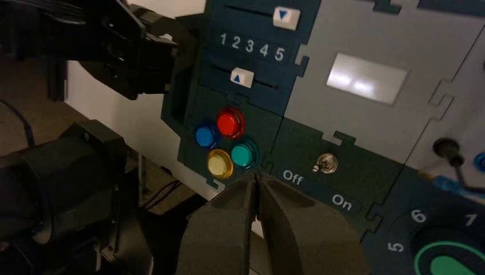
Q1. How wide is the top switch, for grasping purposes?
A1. Approximately 17 millimetres.

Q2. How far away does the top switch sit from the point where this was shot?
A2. Depth: 203 millimetres.

